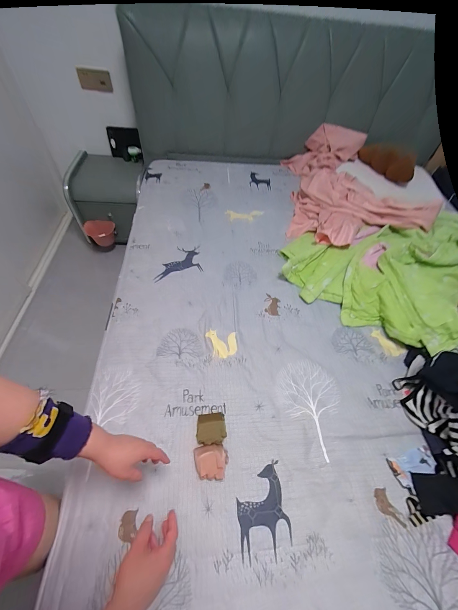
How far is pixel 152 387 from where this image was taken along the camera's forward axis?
29.57 inches

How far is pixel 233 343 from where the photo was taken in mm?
822

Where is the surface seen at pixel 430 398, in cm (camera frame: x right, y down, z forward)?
(58.1, 26.8, 71.9)

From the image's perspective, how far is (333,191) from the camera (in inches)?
44.58

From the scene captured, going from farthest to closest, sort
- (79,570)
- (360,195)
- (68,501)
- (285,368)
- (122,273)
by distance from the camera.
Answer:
(360,195) → (122,273) → (285,368) → (68,501) → (79,570)

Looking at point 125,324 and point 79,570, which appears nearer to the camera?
point 79,570

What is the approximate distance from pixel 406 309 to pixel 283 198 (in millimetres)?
770

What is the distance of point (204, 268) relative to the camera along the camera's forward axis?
3.369 ft

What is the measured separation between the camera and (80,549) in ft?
1.768

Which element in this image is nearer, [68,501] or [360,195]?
[68,501]

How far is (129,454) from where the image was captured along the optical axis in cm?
43.5

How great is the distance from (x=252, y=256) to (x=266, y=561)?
3.084 ft

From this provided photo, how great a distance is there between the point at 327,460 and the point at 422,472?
244 mm

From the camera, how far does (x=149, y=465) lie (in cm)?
62.8

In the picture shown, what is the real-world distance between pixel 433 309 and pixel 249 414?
69.7cm

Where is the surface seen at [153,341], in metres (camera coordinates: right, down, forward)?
(-0.252, 0.121, 0.836)

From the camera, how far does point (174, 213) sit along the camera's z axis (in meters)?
1.181

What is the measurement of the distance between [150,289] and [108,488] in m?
0.612

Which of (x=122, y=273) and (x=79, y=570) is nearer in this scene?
(x=79, y=570)

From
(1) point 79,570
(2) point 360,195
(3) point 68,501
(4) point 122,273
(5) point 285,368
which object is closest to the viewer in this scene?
(1) point 79,570

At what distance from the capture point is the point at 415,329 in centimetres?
83.8

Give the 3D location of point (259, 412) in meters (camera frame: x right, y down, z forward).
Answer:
(0.088, 0.313, 0.726)

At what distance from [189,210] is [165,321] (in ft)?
1.940
